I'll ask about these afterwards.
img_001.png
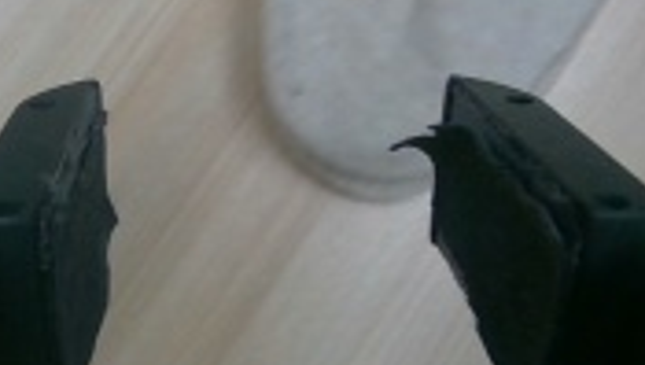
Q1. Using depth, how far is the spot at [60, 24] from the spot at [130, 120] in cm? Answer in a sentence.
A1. Measured point to point, the spot at [60, 24] and the spot at [130, 120] are 2.7 cm apart.

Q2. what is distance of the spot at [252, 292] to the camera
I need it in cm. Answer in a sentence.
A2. Measured from the camera, the spot at [252, 292] is 18.6 cm away.

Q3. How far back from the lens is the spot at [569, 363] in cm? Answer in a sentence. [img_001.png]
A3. The depth of the spot at [569, 363] is 8.6 cm.

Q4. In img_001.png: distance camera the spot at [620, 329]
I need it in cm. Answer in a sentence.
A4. The estimated depth of the spot at [620, 329] from the camera is 8.5 cm.

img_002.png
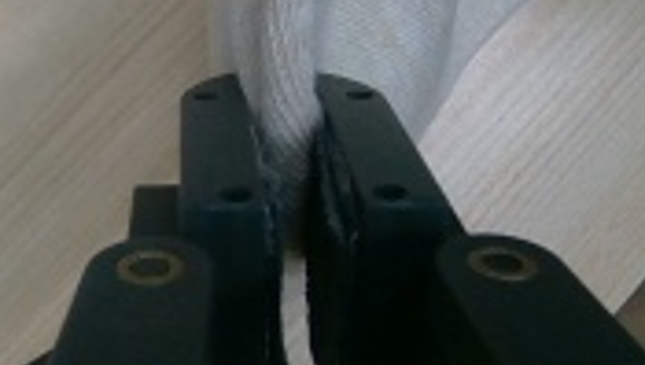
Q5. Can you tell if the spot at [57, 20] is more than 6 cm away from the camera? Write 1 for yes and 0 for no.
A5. 1

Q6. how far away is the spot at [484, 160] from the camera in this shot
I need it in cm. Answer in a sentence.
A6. Seen from the camera, the spot at [484, 160] lies at a depth of 16.4 cm.

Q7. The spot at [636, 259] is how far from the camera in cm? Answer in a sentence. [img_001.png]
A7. The camera is separated from the spot at [636, 259] by 8.2 cm.

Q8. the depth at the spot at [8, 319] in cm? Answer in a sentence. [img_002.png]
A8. The z-distance from the camera to the spot at [8, 319] is 13.6 cm.

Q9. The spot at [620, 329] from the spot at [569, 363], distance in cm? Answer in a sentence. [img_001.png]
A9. The spot at [620, 329] and the spot at [569, 363] sit about 0.6 cm from each other.

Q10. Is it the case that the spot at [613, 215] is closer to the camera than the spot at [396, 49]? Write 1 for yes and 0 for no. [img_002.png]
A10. 0

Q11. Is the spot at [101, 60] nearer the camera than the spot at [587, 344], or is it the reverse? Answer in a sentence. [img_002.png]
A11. The nearer to the camera, of the spot at [101, 60] and the spot at [587, 344], is the spot at [587, 344].

